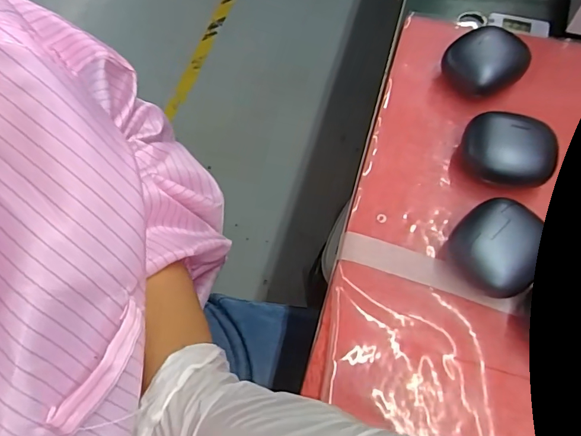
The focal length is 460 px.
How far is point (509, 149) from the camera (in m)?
0.281
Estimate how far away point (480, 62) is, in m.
0.314
